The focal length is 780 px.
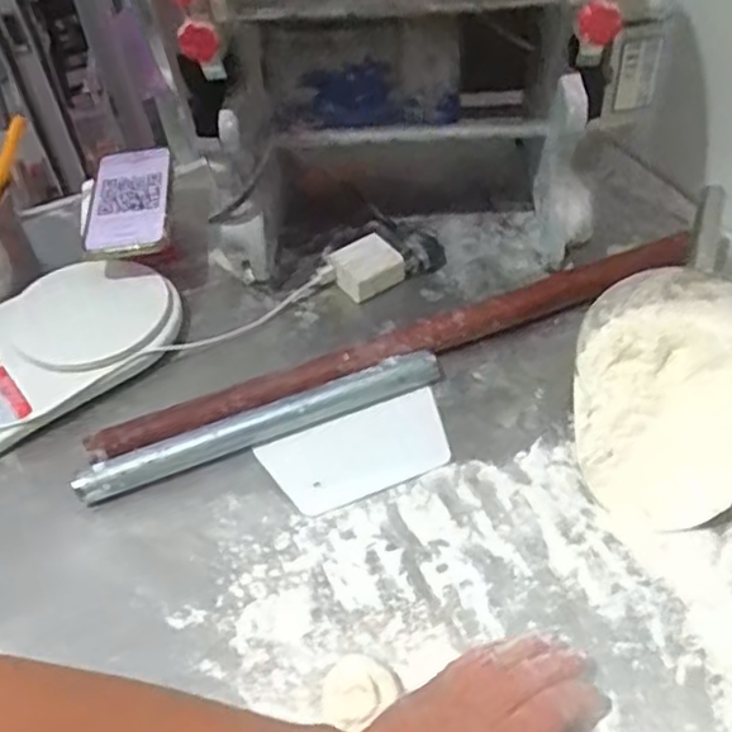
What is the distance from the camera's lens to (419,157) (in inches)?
31.41

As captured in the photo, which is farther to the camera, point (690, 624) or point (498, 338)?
point (498, 338)

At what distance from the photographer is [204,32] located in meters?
0.54

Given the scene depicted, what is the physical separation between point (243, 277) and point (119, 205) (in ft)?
0.44

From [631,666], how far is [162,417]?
0.38m

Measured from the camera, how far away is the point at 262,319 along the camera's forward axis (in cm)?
71.8

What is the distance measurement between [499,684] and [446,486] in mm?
182

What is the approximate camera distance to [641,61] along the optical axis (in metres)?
0.56

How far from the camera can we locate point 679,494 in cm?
54.3

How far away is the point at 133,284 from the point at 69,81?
193.5cm

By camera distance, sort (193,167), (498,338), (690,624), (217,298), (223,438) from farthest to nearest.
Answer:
(193,167)
(217,298)
(498,338)
(223,438)
(690,624)

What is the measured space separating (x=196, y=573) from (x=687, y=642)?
327 millimetres

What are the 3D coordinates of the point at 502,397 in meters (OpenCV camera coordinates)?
(0.111, 0.025, 0.638)

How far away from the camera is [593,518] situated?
558 mm

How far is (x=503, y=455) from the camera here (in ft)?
1.97

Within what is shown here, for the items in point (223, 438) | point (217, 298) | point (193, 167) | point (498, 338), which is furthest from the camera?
point (193, 167)

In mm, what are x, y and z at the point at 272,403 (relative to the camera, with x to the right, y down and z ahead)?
(-74, 30, 619)

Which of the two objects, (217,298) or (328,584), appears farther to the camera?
(217,298)

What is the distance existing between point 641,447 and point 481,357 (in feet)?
0.51

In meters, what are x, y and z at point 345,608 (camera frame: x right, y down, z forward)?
(-0.014, 0.163, 0.524)

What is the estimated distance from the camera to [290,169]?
28.09 inches

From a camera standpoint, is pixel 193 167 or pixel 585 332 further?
pixel 193 167

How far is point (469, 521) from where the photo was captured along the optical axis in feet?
1.85
